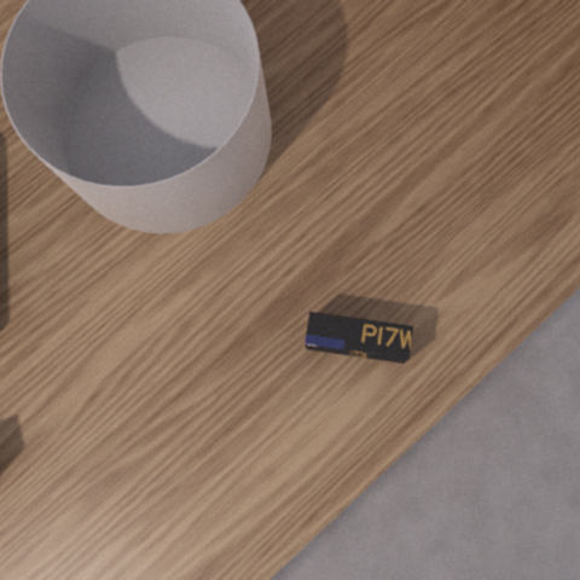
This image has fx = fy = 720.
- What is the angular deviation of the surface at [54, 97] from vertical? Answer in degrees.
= 0
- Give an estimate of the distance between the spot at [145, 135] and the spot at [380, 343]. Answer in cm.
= 26.0
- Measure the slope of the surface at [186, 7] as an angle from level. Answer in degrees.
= 90
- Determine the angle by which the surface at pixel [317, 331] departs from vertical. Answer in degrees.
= 90
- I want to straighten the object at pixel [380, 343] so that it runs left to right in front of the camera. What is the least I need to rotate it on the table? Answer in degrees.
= 9
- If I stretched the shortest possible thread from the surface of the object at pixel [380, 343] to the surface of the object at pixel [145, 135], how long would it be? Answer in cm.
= 11.0
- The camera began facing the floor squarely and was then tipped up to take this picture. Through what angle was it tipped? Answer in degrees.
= 11
